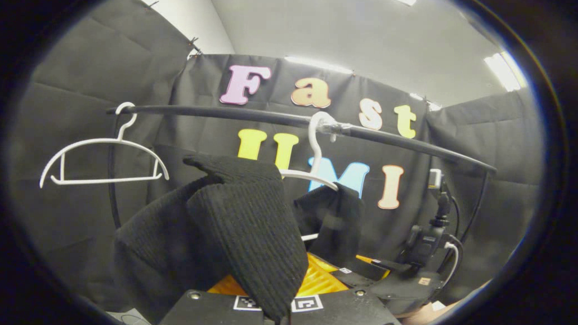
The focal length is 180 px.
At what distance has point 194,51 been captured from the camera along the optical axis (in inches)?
46.85

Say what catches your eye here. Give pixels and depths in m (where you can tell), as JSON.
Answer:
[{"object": "black rail", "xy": [252, 117], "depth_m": 0.275}, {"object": "bare white hanger", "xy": [102, 162]}]

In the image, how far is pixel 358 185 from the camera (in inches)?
41.56

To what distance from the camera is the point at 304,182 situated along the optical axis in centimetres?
100.6

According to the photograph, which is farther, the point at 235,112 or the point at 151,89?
the point at 151,89

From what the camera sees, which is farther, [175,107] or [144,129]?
[144,129]

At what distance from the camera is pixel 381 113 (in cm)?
112.0

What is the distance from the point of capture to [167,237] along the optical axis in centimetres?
11.0

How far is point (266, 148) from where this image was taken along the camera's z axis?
1.018 m

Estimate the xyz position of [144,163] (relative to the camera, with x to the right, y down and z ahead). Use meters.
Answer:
(-0.947, 0.006, 0.894)

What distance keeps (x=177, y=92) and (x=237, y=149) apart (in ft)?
2.404

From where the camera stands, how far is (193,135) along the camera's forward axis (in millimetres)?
1005

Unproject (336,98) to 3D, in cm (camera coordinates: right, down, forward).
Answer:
(33.0, -49.6, 111.7)

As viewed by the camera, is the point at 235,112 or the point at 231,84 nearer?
the point at 235,112

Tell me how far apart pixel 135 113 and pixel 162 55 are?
1052mm

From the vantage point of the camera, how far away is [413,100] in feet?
3.769

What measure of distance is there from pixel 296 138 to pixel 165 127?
88.3 centimetres

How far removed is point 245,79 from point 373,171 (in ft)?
3.685
